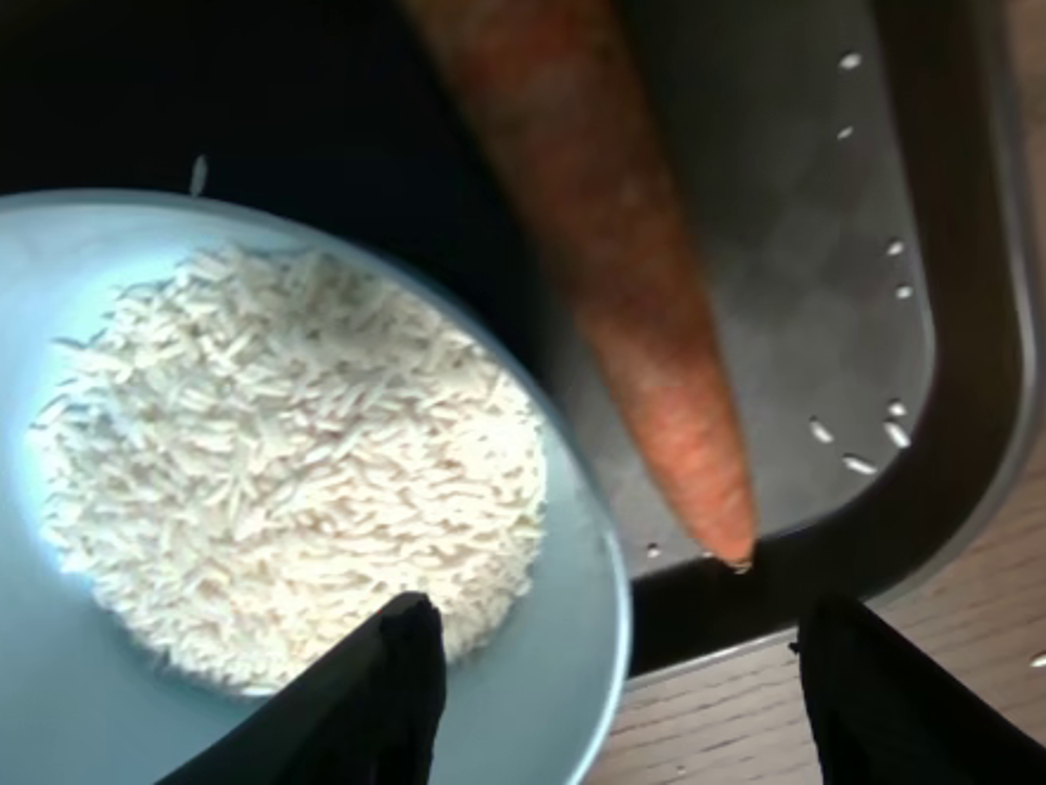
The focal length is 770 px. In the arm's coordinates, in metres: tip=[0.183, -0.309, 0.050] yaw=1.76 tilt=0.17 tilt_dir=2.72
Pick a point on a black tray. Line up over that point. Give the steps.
Black tray: pixel (152, 50)
Going straight down, the gripper lands at: (597, 559)
Offset right in the image ≈ -0.068 m
Offset up in the image ≈ 0.070 m
Image right, in the arm's axes = (cos(yaw), sin(yaw)) = (cos(1.76), sin(1.76)) = (-0.188, 0.982)
Image up, in the arm's axes = (-sin(yaw), cos(yaw)) = (-0.982, -0.188)
Move = offset right × image right + offset up × image up = -0.068 × (-0.188, 0.982) + 0.070 × (-0.982, -0.188) = (-0.056, -0.080) m
Target = tip + move = (0.183, -0.309) + (-0.056, -0.080) = (0.127, -0.389) m
Distance to move = √((-0.056)² + (-0.080)²) = 0.098 m
Lined up before moving (within 0.02 m)? 0.098 ≥ 0.02, so no
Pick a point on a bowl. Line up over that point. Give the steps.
Bowl: pixel (10, 691)
Going straight down, the gripper lands at: (597, 559)
Offset right in the image ≈ -0.097 m
Offset up in the image ≈ -0.032 m
Image right, in the arm's axes = (cos(yaw), sin(yaw)) = (cos(1.76), sin(1.76)) = (-0.188, 0.982)
Image up, in the arm's axes = (-sin(yaw), cos(yaw)) = (-0.982, -0.188)
Move = offset right × image right + offset up × image up = -0.097 × (-0.188, 0.982) + (-0.032) × (-0.982, -0.188) = (0.050, -0.089) m
Target = tip + move = (0.183, -0.309) + (0.050, -0.089) = (0.233, -0.398) m
Distance to move = √(0.050² + (-0.089)²) = 0.102 m
Lined up before moving (within 0.02 m)? 0.102 ≥ 0.02, so no
